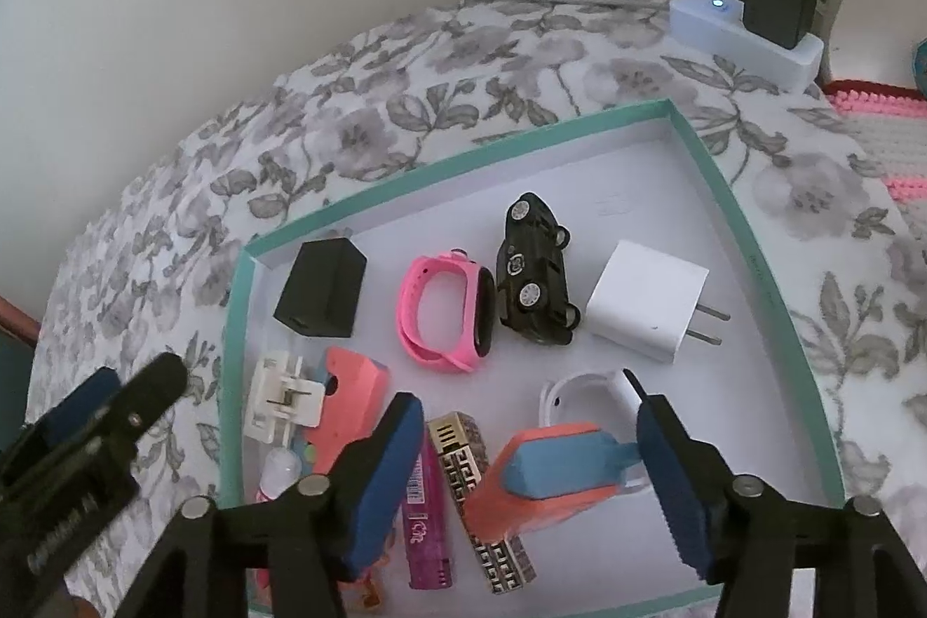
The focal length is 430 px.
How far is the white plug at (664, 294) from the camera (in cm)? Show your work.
Actual span: about 4.2 cm
Opposite edges: (641, 352), (679, 259)
Span in the image = sqrt((679 - 641)^2 + (352 - 259)^2) = 100 px
Distance = focal length * actual span / span in the image = 430 * 4.2 / 100 = 18.1 cm
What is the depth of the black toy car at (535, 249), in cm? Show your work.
Actual span: about 7.0 cm
Opposite edges: (532, 192), (541, 343)
Span in the image = sqrt((541 - 532)^2 + (343 - 192)^2) = 151 px
Distance = focal length * actual span / span in the image = 430 * 7.0 / 151 = 19.9 cm
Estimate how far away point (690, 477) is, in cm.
7.5
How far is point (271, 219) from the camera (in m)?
0.298
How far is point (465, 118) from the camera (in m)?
0.287
